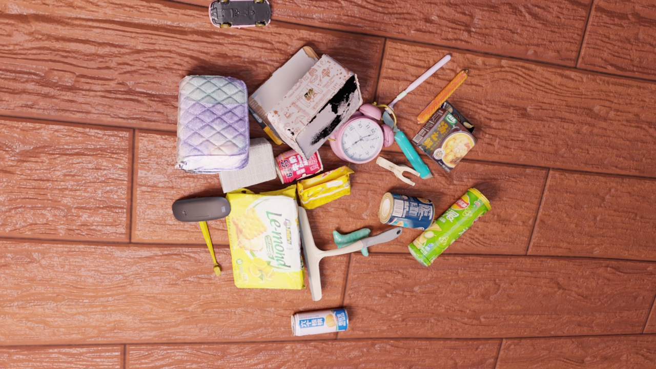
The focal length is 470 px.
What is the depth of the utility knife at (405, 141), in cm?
109.3
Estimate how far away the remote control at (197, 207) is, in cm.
98.7
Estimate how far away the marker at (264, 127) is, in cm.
99.7
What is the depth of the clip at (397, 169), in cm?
107.7
